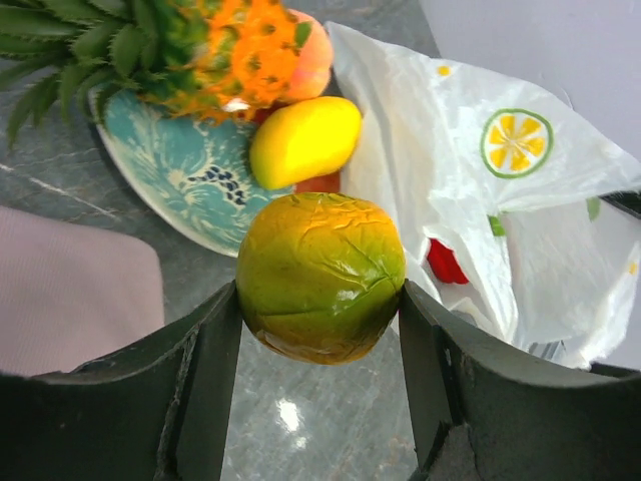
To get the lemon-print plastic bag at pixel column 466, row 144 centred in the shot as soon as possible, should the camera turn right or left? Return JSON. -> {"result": "right"}
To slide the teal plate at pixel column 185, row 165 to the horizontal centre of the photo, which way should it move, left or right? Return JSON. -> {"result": "right"}
